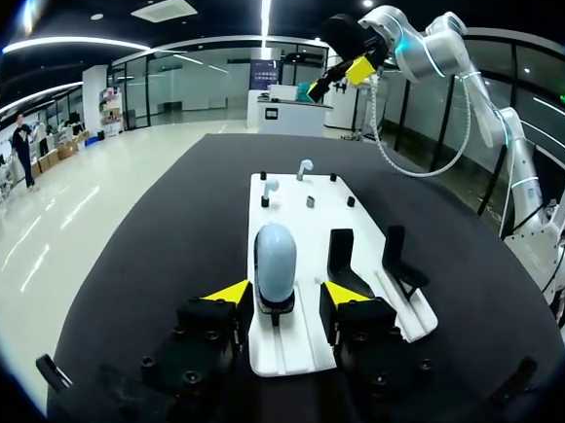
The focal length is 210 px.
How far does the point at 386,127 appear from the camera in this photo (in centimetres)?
347.6

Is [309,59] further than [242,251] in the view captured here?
Yes

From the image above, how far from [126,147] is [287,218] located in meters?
4.105

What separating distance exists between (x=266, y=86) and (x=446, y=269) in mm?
4200

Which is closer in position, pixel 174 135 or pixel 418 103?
pixel 418 103

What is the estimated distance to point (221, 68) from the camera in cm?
383.1

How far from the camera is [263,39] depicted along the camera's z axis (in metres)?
3.529

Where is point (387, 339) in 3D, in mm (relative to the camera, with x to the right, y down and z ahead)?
(39, 50, 60)

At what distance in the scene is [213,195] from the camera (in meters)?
0.296

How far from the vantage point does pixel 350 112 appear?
4.205m

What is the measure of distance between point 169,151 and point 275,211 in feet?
9.627

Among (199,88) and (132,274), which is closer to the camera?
(132,274)

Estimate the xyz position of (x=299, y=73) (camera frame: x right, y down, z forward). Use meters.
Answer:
(0.365, -3.316, 4.110)

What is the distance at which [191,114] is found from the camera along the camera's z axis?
4281 mm

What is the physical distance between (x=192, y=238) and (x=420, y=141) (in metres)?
3.519

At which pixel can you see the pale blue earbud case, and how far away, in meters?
(274, 261), 0.114 meters

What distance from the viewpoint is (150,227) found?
223 mm

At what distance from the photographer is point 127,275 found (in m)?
0.156

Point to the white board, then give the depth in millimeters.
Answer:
(310, 224), 240 millimeters
